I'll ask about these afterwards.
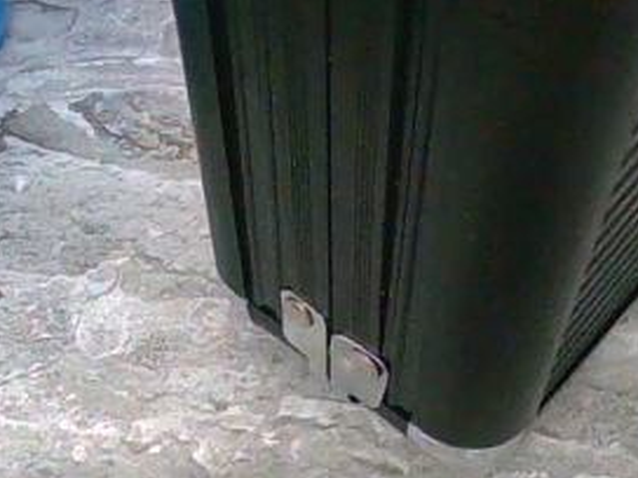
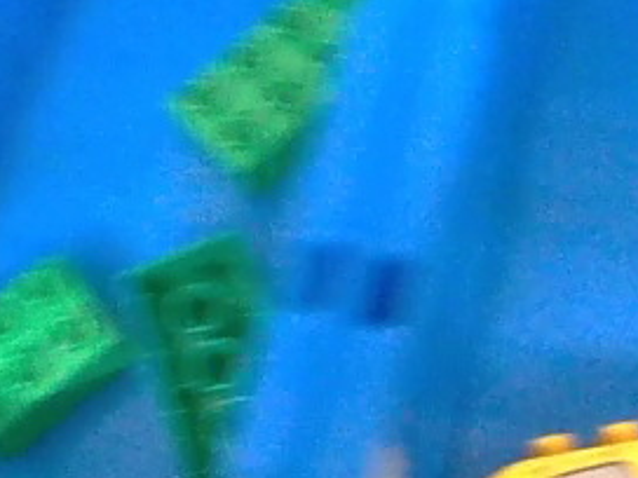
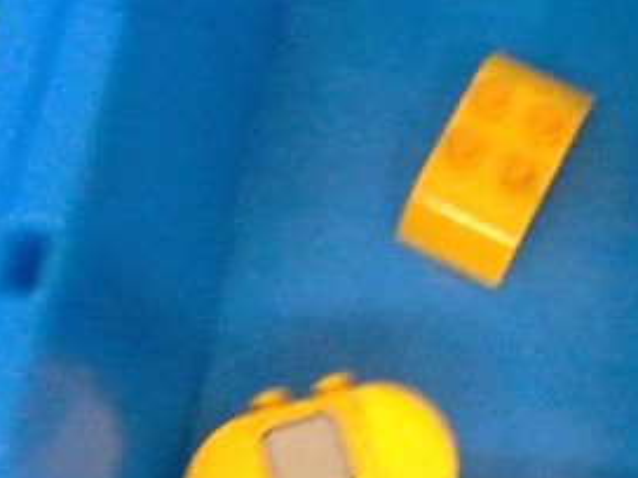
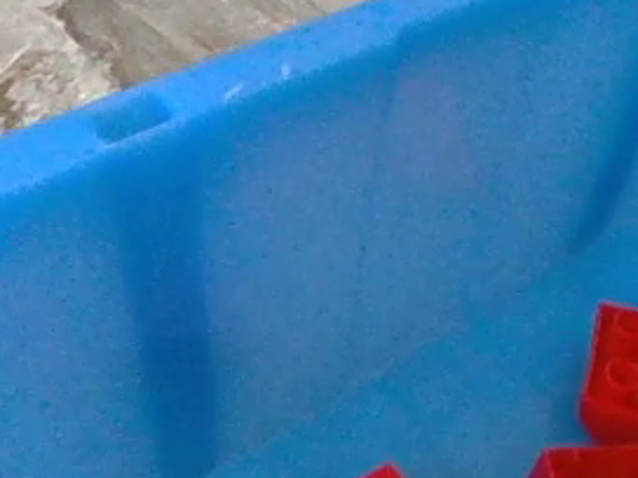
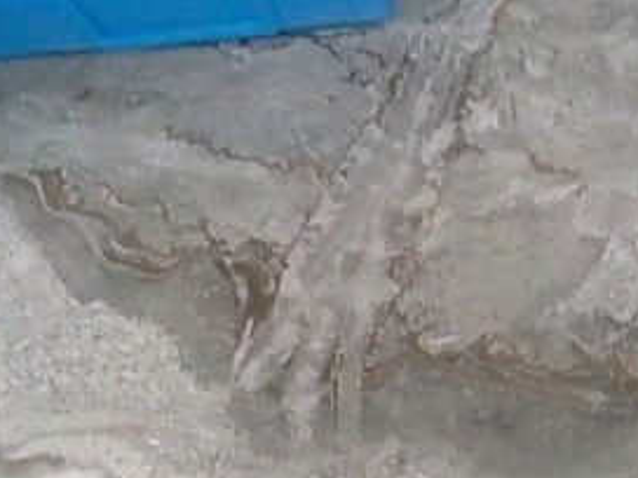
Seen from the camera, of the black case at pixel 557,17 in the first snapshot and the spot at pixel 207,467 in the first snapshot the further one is the spot at pixel 207,467 in the first snapshot.
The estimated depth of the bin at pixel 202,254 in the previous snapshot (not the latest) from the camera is 15.7 cm.
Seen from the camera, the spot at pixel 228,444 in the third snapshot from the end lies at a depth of 21.1 cm.
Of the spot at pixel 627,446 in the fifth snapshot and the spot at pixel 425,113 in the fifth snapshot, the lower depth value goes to the spot at pixel 627,446 in the fifth snapshot.
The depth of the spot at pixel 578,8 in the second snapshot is 26.6 cm.
